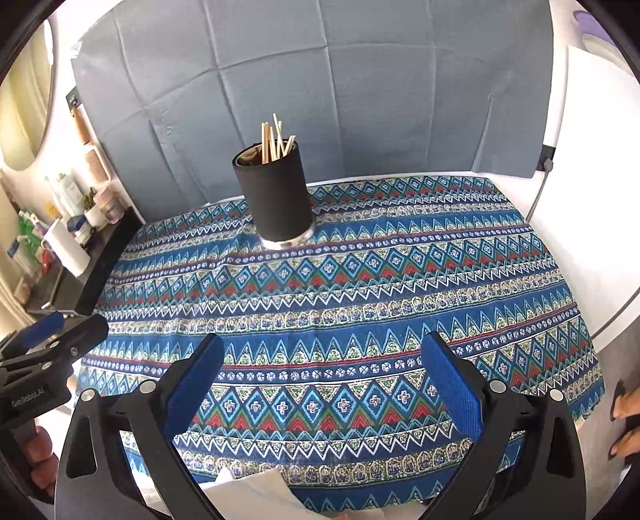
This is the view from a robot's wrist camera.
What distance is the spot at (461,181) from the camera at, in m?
Around 0.503 meters

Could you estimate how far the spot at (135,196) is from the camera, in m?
Around 0.530 meters

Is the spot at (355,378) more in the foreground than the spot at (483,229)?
Yes

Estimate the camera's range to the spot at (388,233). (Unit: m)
Around 0.429 meters

